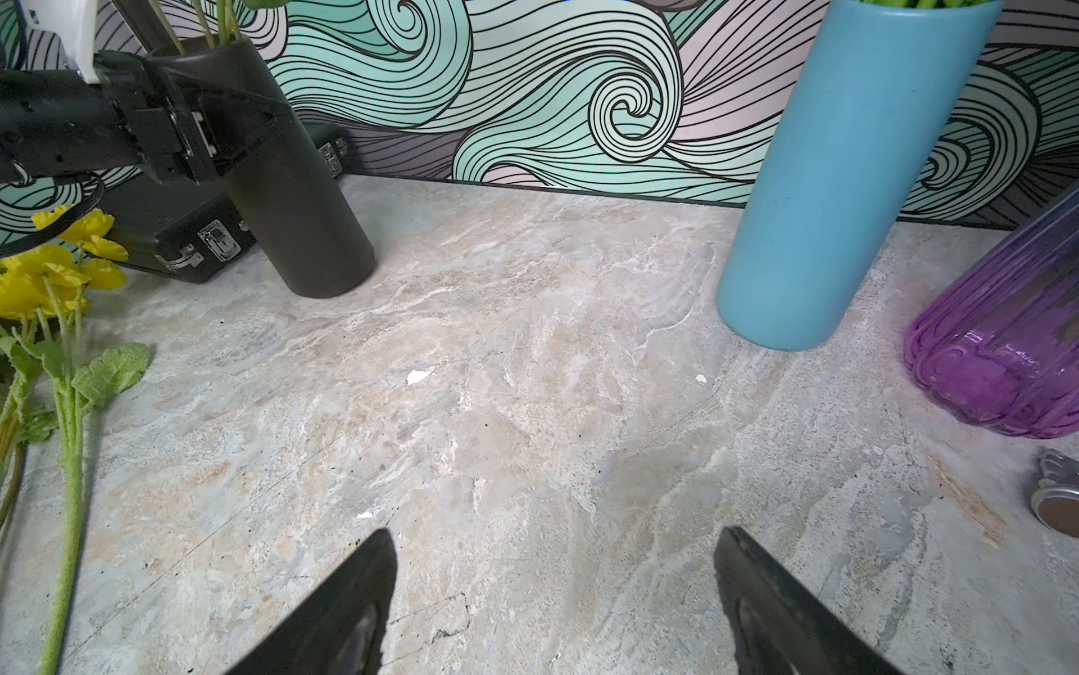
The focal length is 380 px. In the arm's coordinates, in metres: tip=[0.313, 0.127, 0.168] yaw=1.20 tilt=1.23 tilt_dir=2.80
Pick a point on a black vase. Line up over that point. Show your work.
Black vase: at (304, 234)
Where the gripper would land: (571, 649)
Gap right in the picture: about -0.248 m
Gap up in the picture: about 0.289 m
Picture right, in the arm's axes = (cos(yaw), sin(yaw)) = (cos(1.20), sin(1.20)) = (0.362, 0.932)
Picture up, in the arm's axes = (-sin(yaw), cos(yaw)) = (-0.932, 0.362)
Move = gap right * picture right + gap up * picture up = -0.248 * (0.362, 0.932) + 0.289 * (-0.932, 0.362) = (-0.359, -0.127) m
Target = tip + move = (0.313, 0.127) + (-0.359, -0.127) = (-0.046, 0.000) m
Length of the move = sqrt((-0.359)^2 + (-0.127)^2) = 0.381 m
Already lined up (within 0.02 m)? 0.381 >= 0.02, so no
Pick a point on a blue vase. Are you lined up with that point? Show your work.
Blue vase: at (847, 175)
Where the gripper would land: (571, 649)
Gap right in the picture: about 0.179 m
Gap up in the picture: about 0.197 m
Picture right, in the arm's axes = (cos(yaw), sin(yaw)) = (cos(1.20), sin(1.20)) = (0.362, 0.932)
Picture up, in the arm's axes = (-sin(yaw), cos(yaw)) = (-0.932, 0.362)
Move = gap right * picture right + gap up * picture up = 0.179 * (0.362, 0.932) + 0.197 * (-0.932, 0.362) = (-0.119, 0.238) m
Target = tip + move = (0.313, 0.127) + (-0.119, 0.238) = (0.194, 0.365) m
Length of the move = sqrt((-0.119)^2 + 0.238^2) = 0.266 m
Lined up (within 0.02 m)? 0.266 >= 0.02, so no
